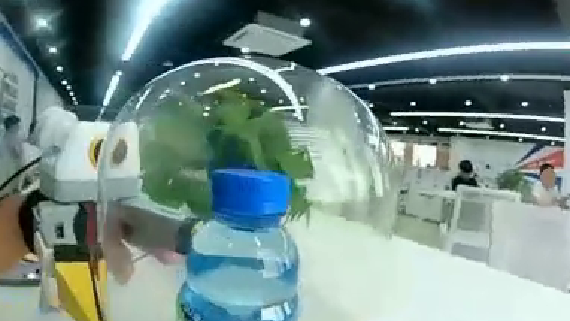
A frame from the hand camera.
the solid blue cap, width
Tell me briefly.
22 mm or so.
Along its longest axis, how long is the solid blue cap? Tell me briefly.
around 38 mm
